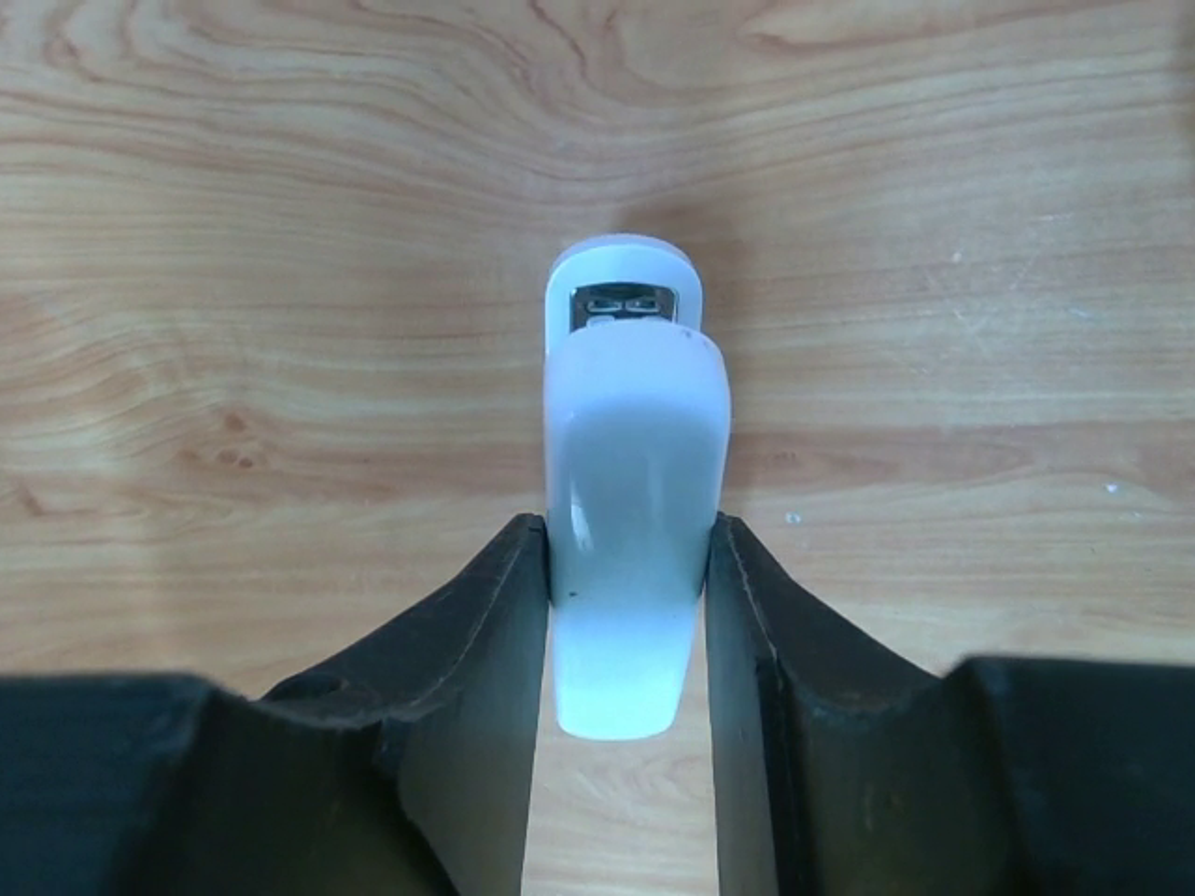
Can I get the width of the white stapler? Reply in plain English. A grasp on the white stapler requires a jaw opening of about 0.027 meters.
